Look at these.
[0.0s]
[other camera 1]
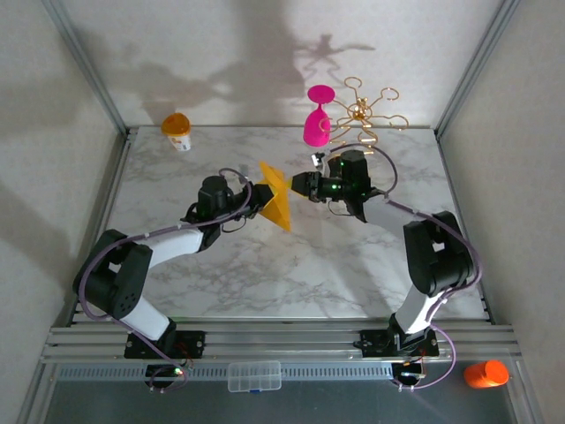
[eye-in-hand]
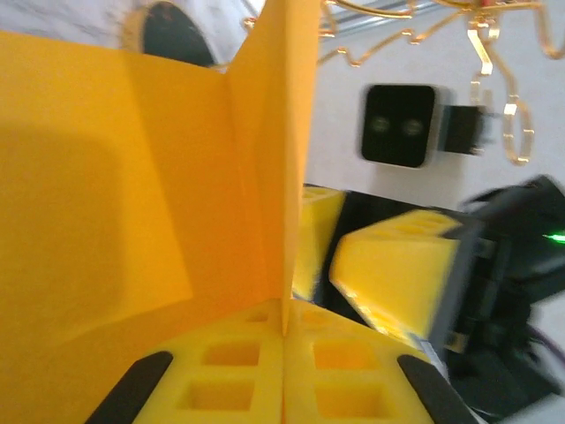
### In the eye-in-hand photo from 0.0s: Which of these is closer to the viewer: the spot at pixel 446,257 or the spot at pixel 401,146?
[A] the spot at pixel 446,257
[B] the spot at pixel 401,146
[A] the spot at pixel 446,257

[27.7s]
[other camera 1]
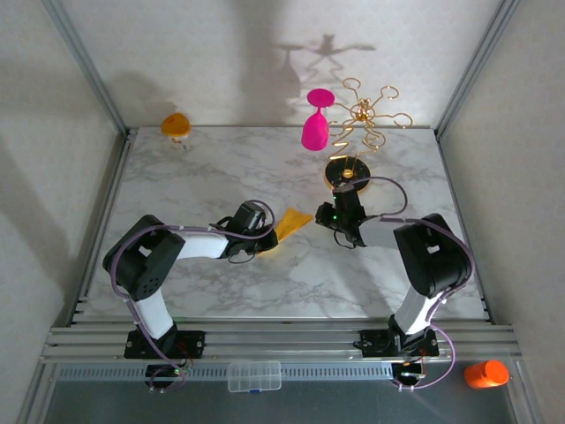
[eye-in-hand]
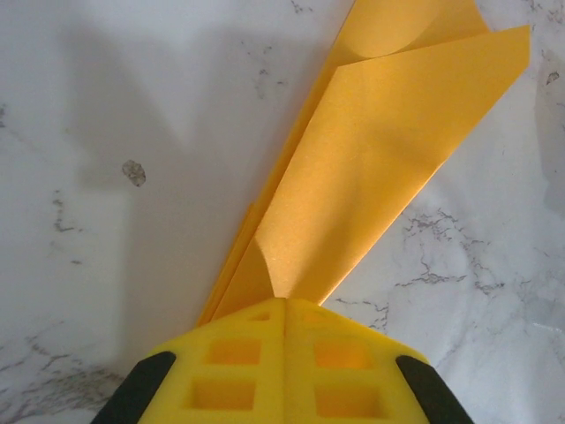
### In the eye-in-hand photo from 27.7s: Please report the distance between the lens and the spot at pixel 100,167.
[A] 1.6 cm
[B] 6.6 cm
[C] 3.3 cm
[B] 6.6 cm

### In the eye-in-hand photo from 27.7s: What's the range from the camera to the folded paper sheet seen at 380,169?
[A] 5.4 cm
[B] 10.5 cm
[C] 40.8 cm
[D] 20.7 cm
[B] 10.5 cm

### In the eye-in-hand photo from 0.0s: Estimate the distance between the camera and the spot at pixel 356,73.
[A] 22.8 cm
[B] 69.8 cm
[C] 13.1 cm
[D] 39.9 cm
[B] 69.8 cm

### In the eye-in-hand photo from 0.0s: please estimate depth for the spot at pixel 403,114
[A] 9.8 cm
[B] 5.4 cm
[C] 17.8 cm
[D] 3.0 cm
[C] 17.8 cm

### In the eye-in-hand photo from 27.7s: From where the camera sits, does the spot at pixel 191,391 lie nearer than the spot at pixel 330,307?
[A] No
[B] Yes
[B] Yes

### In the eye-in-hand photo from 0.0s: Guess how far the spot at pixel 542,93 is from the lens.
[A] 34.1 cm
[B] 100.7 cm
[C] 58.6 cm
[C] 58.6 cm

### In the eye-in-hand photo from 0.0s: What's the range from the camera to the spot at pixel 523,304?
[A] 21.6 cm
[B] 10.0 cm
[A] 21.6 cm

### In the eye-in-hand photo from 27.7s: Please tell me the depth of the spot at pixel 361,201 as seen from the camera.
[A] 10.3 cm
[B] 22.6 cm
[A] 10.3 cm

